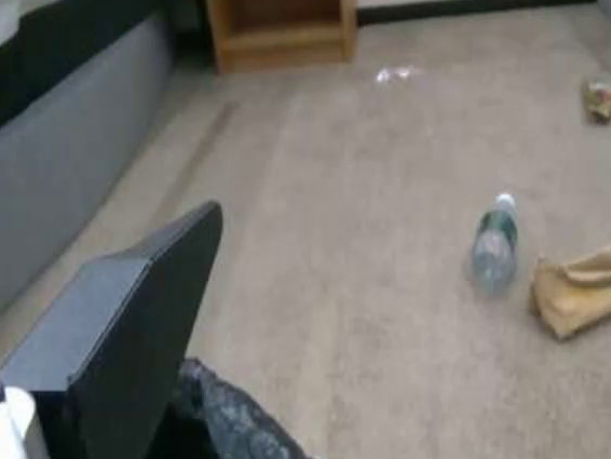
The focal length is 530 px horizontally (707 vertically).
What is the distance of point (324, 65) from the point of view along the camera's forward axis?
5.098ft

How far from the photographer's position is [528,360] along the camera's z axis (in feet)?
1.984

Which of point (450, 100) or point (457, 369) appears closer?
point (457, 369)

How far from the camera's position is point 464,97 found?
4.000 ft

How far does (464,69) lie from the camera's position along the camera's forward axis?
136.7 centimetres

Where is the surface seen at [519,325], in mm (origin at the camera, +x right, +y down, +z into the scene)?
(274, 93, 647)

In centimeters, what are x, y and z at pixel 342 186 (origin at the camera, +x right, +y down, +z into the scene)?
(7.3, -6.2, 100.4)

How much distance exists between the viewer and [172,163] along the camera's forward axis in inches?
47.22

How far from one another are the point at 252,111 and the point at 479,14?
0.882m

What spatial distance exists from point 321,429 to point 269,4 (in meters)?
1.428

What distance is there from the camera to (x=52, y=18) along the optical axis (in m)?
1.000

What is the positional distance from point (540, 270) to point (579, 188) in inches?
12.65

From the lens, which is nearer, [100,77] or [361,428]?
[361,428]

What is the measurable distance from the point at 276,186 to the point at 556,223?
0.521m

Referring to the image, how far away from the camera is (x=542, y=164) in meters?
0.937

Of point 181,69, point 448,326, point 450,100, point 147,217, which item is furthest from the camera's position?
point 181,69

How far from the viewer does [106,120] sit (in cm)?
113.9

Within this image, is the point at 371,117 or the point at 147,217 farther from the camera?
the point at 371,117

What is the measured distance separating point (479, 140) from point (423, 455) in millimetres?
637

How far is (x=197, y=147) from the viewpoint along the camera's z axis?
1251 millimetres

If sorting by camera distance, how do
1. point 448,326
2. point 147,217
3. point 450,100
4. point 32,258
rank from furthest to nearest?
point 450,100 > point 147,217 > point 32,258 > point 448,326

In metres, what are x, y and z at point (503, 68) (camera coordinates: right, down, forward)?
(0.521, -0.319, 1.324)

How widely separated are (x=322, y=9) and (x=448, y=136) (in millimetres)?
836
